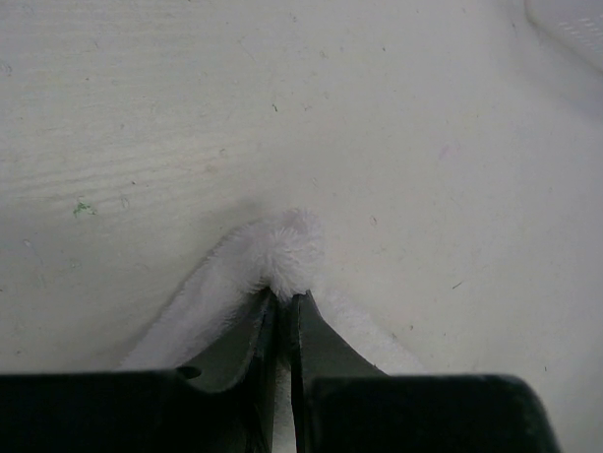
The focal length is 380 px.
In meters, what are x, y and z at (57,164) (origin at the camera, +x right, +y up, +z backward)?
(-0.078, 0.020, -0.122)

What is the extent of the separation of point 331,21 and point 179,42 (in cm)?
8.0

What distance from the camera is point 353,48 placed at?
0.195 metres

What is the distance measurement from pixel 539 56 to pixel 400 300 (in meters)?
0.250

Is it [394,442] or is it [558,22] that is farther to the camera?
[558,22]

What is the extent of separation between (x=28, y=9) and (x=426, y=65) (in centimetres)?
19.4

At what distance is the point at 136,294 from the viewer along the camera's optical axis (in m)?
0.134

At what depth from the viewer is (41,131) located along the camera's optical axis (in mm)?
120

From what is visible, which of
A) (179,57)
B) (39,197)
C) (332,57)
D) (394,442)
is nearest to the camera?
(394,442)

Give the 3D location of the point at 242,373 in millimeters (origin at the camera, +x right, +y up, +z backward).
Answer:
(-11, -27, -71)

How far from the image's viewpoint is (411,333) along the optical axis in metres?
0.213

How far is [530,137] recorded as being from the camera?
297 mm

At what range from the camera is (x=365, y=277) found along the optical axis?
0.639 feet

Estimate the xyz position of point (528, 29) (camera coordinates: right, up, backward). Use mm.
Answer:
(182, 158, -300)

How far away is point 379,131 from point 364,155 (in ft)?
0.058

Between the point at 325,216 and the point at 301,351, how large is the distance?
0.102 meters

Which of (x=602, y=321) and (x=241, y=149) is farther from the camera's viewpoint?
(x=602, y=321)

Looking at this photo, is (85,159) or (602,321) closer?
(85,159)

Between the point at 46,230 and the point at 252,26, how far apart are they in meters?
0.113

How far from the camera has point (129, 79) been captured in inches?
5.32

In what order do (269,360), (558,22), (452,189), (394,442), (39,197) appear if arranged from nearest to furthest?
(394,442) → (269,360) → (39,197) → (452,189) → (558,22)

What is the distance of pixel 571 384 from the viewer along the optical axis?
328 mm

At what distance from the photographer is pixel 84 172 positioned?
0.415 feet
